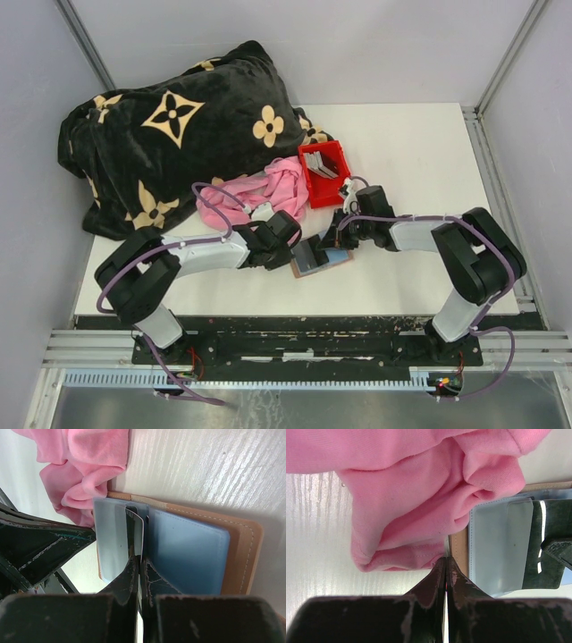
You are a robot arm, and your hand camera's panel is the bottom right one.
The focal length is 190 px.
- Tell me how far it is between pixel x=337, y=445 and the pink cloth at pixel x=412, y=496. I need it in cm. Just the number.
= 4.0
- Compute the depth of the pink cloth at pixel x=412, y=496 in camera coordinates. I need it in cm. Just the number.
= 10.5
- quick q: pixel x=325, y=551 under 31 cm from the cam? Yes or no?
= Yes.
